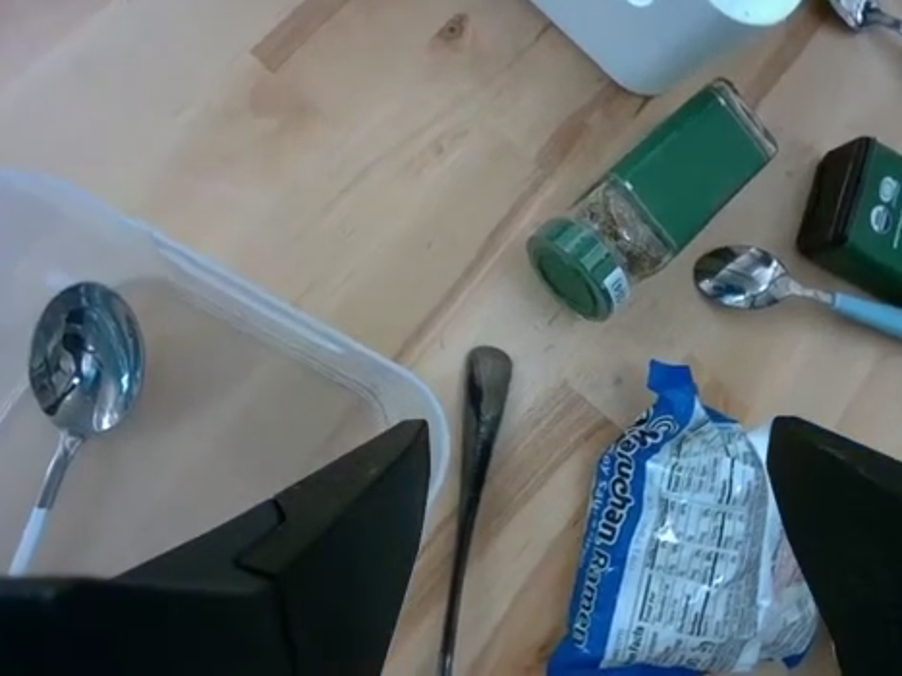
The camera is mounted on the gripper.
Is the green spice jar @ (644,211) closer to the image's left edge than to its right edge? no
Would the test x < width / 2 evaluate to true for the green spice jar? no
